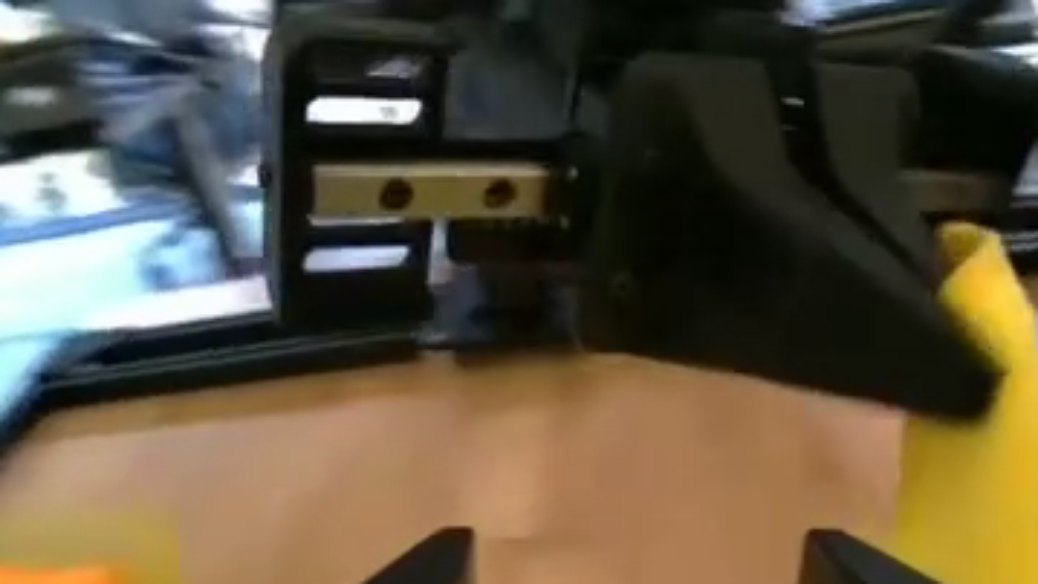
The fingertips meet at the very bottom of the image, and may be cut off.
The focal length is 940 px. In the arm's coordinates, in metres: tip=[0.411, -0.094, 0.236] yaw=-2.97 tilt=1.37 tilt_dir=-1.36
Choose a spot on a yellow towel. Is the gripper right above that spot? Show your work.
Yellow towel: pixel (984, 533)
Going straight down, the gripper lands: below the image
Error right in the image: about 0.050 m
Error up in the image: about 0.027 m
Image right, in the arm's axes = (cos(yaw), sin(yaw)) = (cos(-2.97), sin(-2.97)) = (-0.985, -0.171)
Image up, in the arm's axes = (-sin(yaw), cos(yaw)) = (0.171, -0.985)
Move = error right * image right + error up * image up = 0.050 * (-0.985, -0.171) + 0.027 * (0.171, -0.985) = (-0.045, -0.035) m
Goal = tip + move = (0.411, -0.094) + (-0.045, -0.035) = (0.366, -0.129) m
Distance to move = sqrt((-0.045)^2 + (-0.035)^2) = 0.057 m
Lined up (within 0.02 m)? 0.057 >= 0.02, so no
